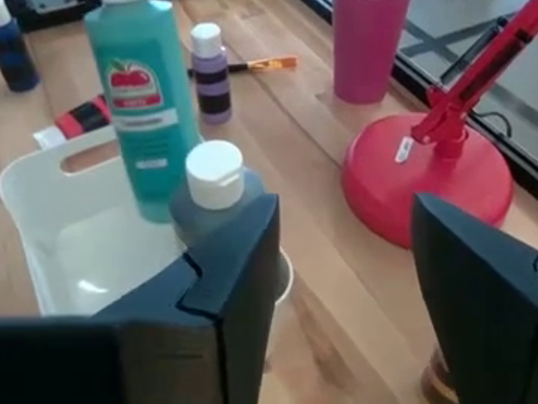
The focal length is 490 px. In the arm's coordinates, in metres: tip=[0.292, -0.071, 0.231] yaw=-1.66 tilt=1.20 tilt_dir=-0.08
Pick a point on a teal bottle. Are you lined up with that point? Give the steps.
Teal bottle: pixel (136, 95)
Where the gripper would land if it went straight down: below the image
Error right in the image ≈ -0.109 m
Error up in the image ≈ 0.146 m
Image right, in the arm's axes = (cos(yaw), sin(yaw)) = (cos(-1.66), sin(-1.66)) = (-0.089, -0.996)
Image up, in the arm's axes = (-sin(yaw), cos(yaw)) = (0.996, -0.089)
Move = error right × image right + error up × image up = -0.109 × (-0.089, -0.996) + 0.146 × (0.996, -0.089) = (0.155, 0.096) m
New position = tip + move = (0.292, -0.071) + (0.155, 0.096) = (0.447, 0.025) m
Distance to move = √(0.155² + 0.096²) = 0.182 m
Lined up (within 0.02 m)? 0.182 ≥ 0.02, so no
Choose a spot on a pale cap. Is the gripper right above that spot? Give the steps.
Pale cap: pixel (215, 187)
Where the gripper would land if it went straight down: below the image
Error right in the image ≈ -0.056 m
Error up in the image ≈ 0.082 m
Image right, in the arm's axes = (cos(yaw), sin(yaw)) = (cos(-1.66), sin(-1.66)) = (-0.089, -0.996)
Image up, in the arm's axes = (-sin(yaw), cos(yaw)) = (0.996, -0.089)
Move = error right × image right + error up × image up = -0.056 × (-0.089, -0.996) + 0.082 × (0.996, -0.089) = (0.087, 0.048) m
New position = tip + move = (0.292, -0.071) + (0.087, 0.048) = (0.379, -0.023) m
Distance to move = √(0.087² + 0.048²) = 0.099 m
Lined up (within 0.02 m)? 0.099 ≥ 0.02, so no
